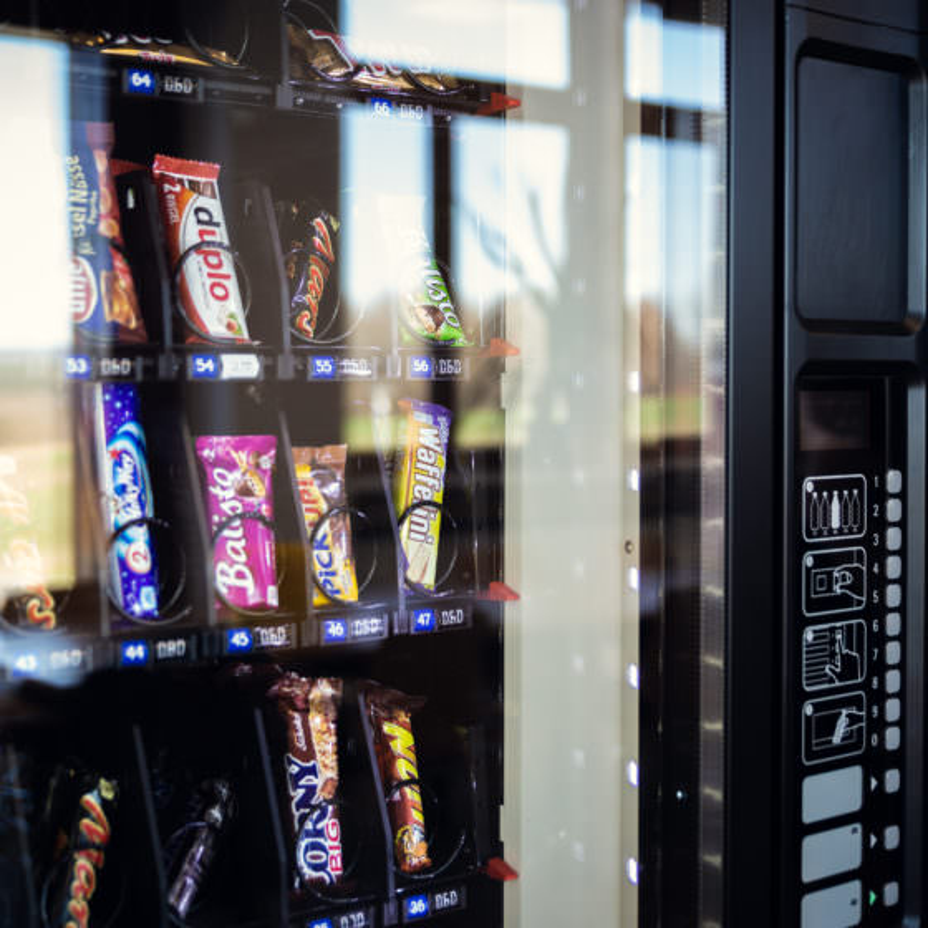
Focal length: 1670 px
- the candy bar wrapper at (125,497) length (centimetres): 17
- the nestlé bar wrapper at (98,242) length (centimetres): 16
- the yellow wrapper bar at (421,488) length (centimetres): 15
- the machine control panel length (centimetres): 41
